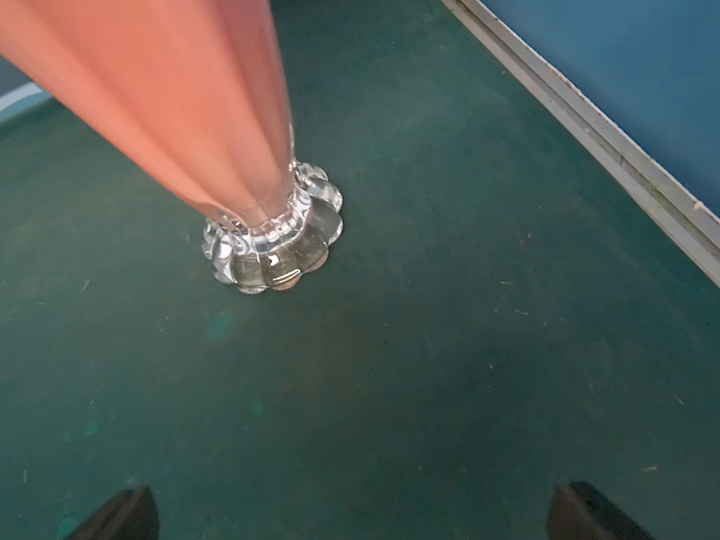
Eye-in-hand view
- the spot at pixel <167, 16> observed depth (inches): 4.8
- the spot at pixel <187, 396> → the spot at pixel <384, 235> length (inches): 5.6
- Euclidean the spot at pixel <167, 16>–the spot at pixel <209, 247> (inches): 6.3
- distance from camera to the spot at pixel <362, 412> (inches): 8.4
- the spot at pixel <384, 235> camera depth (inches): 10.4
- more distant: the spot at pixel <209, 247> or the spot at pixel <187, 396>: spot at pixel <209, 247>
